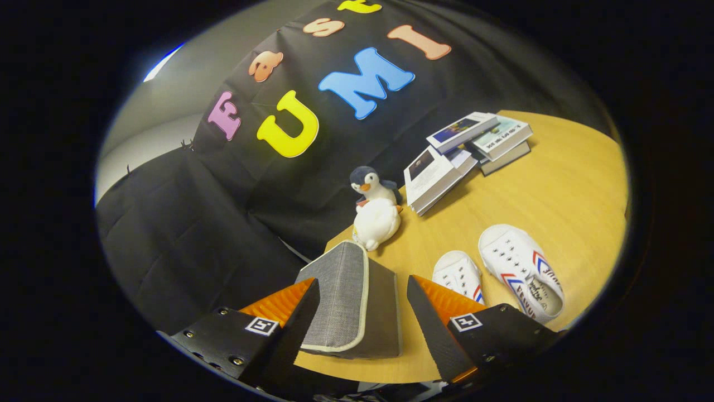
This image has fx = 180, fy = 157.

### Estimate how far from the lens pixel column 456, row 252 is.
28.6 cm

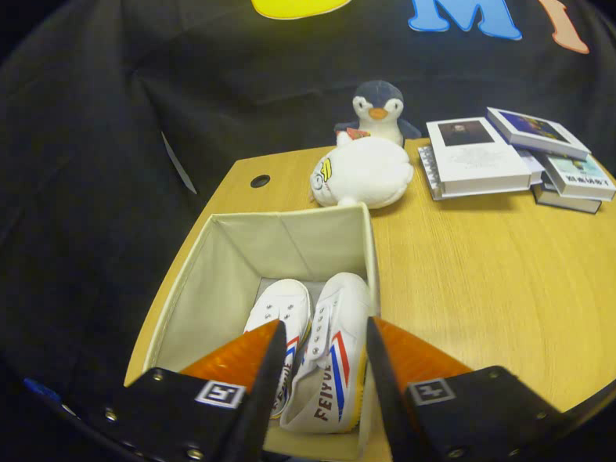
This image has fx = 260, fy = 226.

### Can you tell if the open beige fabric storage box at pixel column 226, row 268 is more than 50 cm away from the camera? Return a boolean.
false

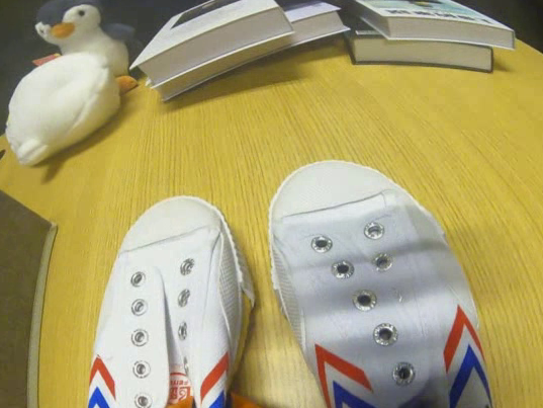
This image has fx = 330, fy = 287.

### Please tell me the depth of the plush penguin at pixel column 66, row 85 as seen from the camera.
32.1 cm

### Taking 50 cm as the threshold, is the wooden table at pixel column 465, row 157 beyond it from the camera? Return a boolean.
false

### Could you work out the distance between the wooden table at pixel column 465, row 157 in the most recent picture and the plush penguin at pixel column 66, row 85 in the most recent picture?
41.1 cm

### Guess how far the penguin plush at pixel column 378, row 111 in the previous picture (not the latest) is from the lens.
43.7 cm

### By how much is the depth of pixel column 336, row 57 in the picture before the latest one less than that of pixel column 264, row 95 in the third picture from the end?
12.4 cm

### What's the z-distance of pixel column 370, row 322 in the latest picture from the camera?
12.6 cm

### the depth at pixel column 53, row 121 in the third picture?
32.1 cm

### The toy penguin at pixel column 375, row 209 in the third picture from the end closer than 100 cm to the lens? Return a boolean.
true

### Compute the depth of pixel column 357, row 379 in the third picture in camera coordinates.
11.1 cm

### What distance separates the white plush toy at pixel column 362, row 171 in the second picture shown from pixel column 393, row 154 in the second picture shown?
7.2 cm

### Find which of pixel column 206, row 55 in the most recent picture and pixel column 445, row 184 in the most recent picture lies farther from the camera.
pixel column 206, row 55 in the most recent picture

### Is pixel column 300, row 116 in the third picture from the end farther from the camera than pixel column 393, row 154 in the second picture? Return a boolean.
true

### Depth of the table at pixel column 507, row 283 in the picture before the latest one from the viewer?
29.2 cm

